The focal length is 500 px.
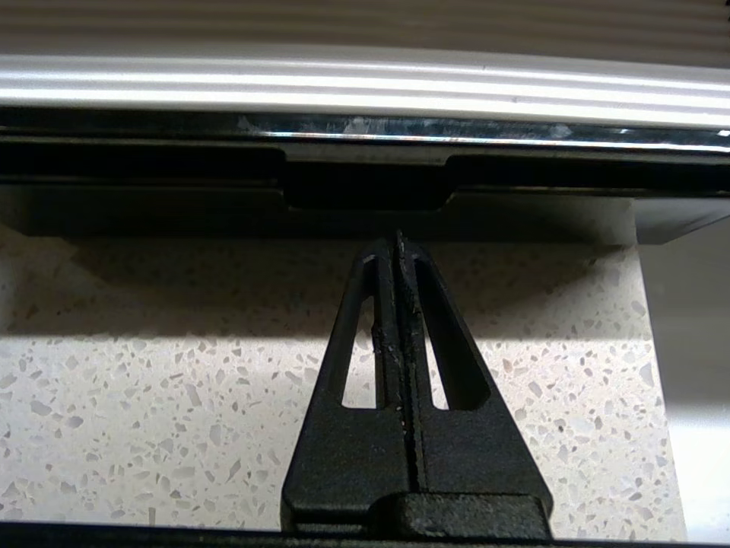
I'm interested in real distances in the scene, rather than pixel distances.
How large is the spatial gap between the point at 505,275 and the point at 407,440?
11.7 cm

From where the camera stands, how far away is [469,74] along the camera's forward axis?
127 millimetres

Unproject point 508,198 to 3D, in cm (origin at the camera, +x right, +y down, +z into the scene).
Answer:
(3.9, -2.1, 13.9)

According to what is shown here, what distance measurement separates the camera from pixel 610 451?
171 millimetres

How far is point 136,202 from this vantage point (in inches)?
5.34

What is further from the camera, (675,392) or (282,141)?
(675,392)

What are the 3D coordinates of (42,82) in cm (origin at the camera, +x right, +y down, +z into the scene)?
(-7.8, -4.6, 11.7)

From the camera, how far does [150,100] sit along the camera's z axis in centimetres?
11.8

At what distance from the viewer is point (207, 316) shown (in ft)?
0.560

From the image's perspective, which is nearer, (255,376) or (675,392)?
(255,376)

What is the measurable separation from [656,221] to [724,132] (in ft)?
0.112

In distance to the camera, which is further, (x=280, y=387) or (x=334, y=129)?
(x=280, y=387)

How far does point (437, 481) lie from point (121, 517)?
0.411ft

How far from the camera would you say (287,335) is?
0.171 meters

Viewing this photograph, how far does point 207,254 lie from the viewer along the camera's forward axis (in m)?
0.176

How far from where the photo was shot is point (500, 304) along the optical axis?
182 mm
